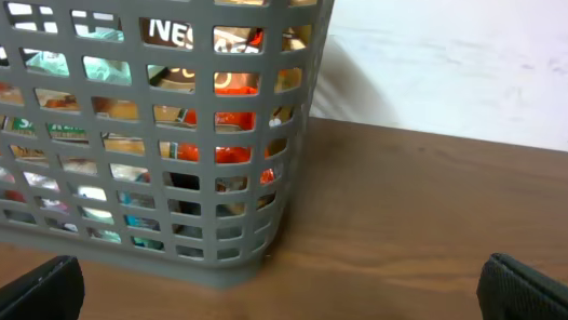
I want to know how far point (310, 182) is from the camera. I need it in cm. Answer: 45.2 centimeters.
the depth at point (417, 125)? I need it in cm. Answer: 61.6 centimeters.
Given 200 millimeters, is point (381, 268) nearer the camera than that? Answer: No.
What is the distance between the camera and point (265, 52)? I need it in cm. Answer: 17.0 centimeters.
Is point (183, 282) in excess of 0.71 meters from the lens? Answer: No.
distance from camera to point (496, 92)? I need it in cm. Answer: 56.5 centimeters.
